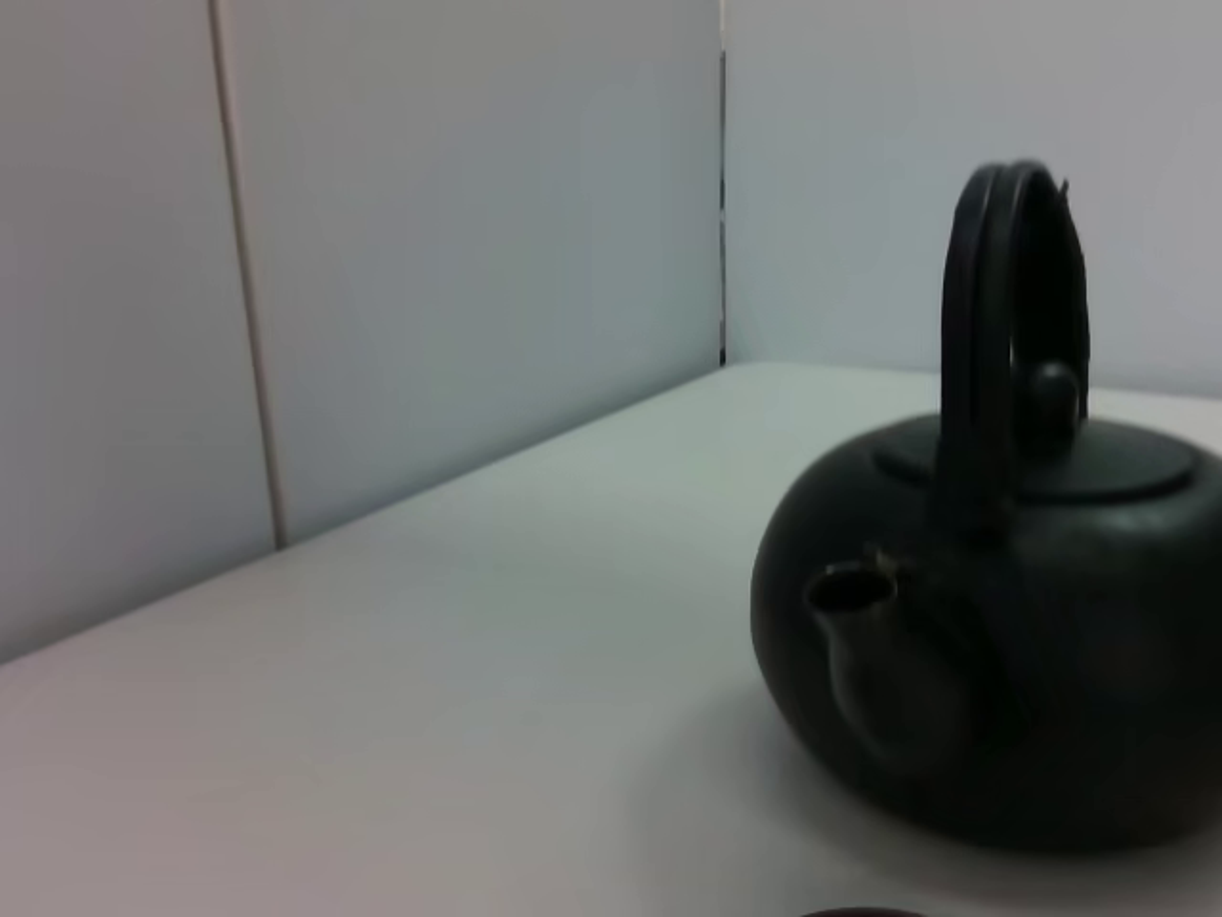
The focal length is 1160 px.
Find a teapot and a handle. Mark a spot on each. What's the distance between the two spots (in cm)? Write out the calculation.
Teapot: at (986, 610), depth ≈ 24.0 cm
Handle: at (1020, 209), depth ≈ 25.7 cm
Difference across the image ≈ 8.7 cm
Depth difference = 25.7 - 24.0 = 1.7 cm
Straight-line distance = √(difference across the image² + depth difference²) = √(8.7² + 1.7²) = 8.9 cm
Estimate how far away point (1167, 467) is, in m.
0.266
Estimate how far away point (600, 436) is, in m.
0.642
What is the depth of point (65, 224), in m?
0.396
